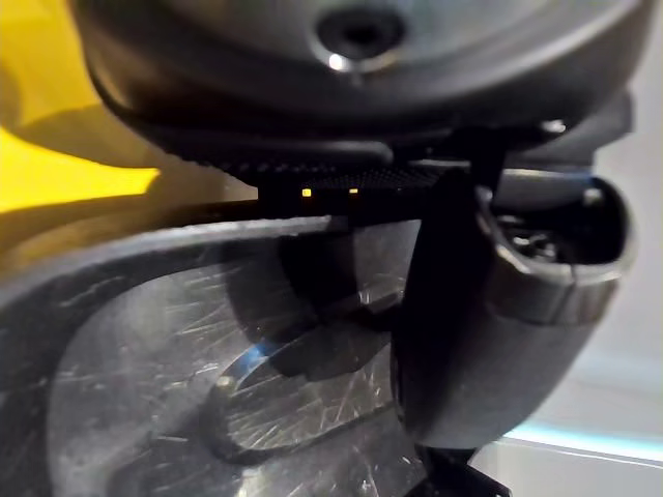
The spot at (412, 361) is less than 6 inches from camera, true? -> Yes
The spot at (570, 345) is less than 4 inches from camera, true? -> Yes
The spot at (176, 414) is less than 7 inches from camera, true? -> Yes
The spot at (614, 136) is less than 5 inches from camera, true? -> Yes
The spot at (110, 368) is less than 5.7 inches from camera, true? -> Yes
